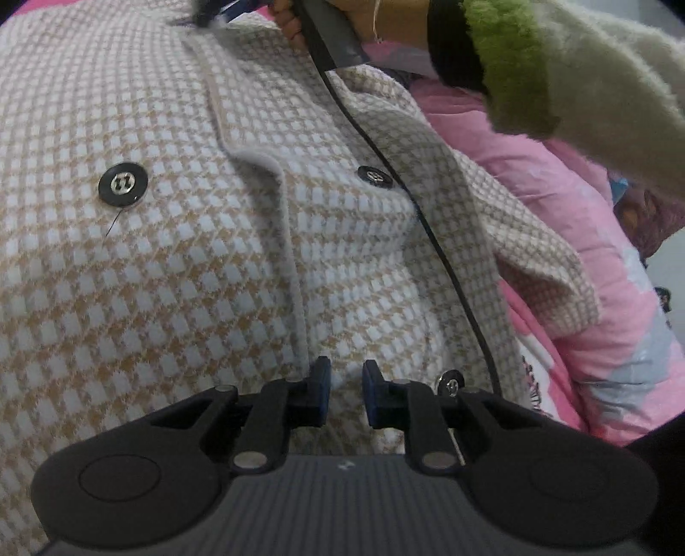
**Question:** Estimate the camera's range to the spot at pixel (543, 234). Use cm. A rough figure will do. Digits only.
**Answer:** 34

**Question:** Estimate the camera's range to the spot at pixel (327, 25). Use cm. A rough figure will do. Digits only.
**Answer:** 18

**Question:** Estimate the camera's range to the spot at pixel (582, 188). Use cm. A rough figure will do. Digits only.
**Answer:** 41

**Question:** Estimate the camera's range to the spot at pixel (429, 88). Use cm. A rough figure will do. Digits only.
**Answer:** 46

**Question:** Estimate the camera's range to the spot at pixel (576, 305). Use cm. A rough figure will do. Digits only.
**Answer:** 35

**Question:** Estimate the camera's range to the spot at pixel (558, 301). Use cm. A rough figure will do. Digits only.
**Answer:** 36

